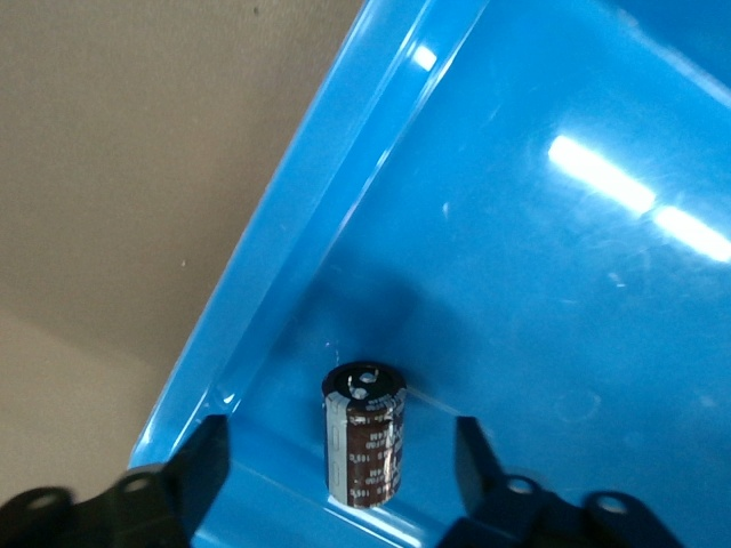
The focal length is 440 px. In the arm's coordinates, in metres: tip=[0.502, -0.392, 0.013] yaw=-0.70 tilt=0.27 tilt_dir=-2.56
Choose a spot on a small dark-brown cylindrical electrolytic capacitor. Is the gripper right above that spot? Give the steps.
Small dark-brown cylindrical electrolytic capacitor: at (366, 433)
Where the gripper would land: (341, 446)
Offset right in the picture ≈ 0.011 m
Offset up in the picture ≈ 0.017 m
Picture right, in the arm's axes = (cos(yaw), sin(yaw)) = (cos(-0.70), sin(-0.70)) = (0.765, -0.644)
Picture up, in the arm's axes = (-sin(yaw), cos(yaw)) = (0.644, 0.765)
Move = offset right · picture right + offset up · picture up = 0.011 · (0.765, -0.644) + 0.017 · (0.644, 0.765) = (0.019, 0.006) m
Goal = tip + move = (0.502, -0.392) + (0.019, 0.006) = (0.521, -0.386) m
Distance to move = √(0.019² + 0.006²) = 0.01992 m
Lined up (within 0.02 m)? 0.01992 < 0.02, so yes
